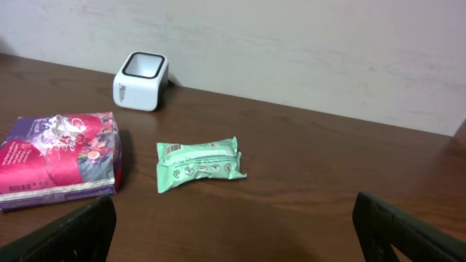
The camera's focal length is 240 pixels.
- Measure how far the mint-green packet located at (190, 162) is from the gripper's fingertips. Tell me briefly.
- Estimated at 233 mm.
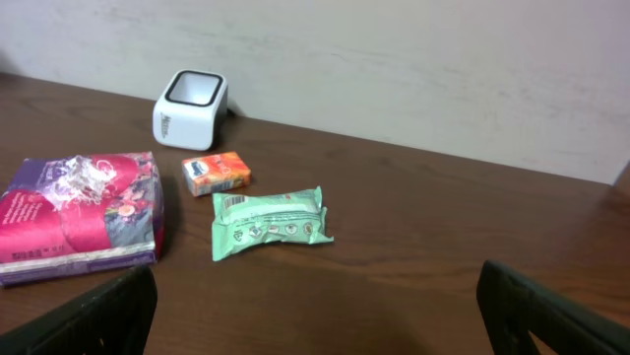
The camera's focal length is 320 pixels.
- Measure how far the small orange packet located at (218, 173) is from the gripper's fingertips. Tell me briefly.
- Estimated at 320 mm.
